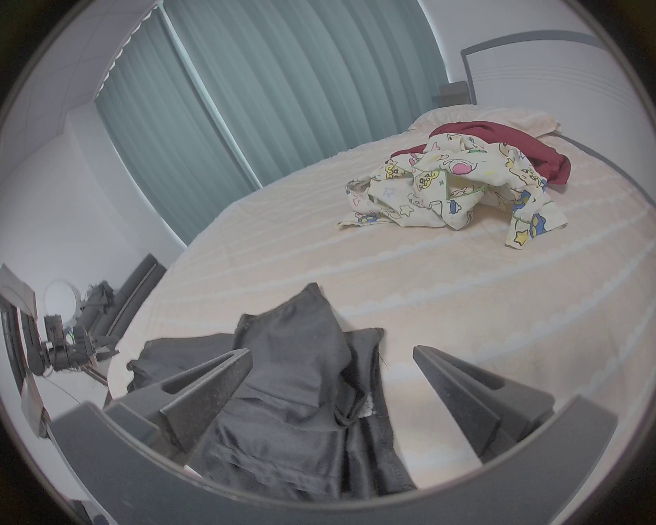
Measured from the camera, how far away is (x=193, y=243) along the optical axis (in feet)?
3.291

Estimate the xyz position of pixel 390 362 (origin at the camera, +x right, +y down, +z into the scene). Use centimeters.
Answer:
(6.1, 9.5, 15.2)

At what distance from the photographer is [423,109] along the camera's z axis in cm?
101.0

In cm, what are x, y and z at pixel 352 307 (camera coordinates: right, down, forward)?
(3.1, 5.4, 21.4)

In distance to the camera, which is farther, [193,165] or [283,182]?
[193,165]

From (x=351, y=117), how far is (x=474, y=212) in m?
1.345

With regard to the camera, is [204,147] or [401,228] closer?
[401,228]

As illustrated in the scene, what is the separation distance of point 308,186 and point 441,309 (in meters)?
0.676

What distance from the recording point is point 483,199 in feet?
0.686

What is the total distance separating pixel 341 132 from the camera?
46.79 inches

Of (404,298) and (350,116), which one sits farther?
(350,116)

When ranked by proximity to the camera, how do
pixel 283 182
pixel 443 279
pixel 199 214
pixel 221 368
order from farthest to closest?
pixel 199 214, pixel 283 182, pixel 443 279, pixel 221 368

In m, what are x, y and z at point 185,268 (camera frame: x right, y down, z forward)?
(-0.654, 0.024, 0.678)

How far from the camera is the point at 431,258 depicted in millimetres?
212

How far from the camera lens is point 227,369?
0.067 metres

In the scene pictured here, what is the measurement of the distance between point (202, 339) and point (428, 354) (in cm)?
36.3

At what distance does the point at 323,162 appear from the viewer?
39.00 inches

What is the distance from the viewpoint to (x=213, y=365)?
6.6cm

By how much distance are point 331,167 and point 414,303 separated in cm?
79.3

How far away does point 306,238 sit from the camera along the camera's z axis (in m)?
0.382

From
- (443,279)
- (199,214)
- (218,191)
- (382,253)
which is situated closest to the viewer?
(443,279)

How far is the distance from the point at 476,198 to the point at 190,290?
709mm

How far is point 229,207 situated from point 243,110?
81.9cm
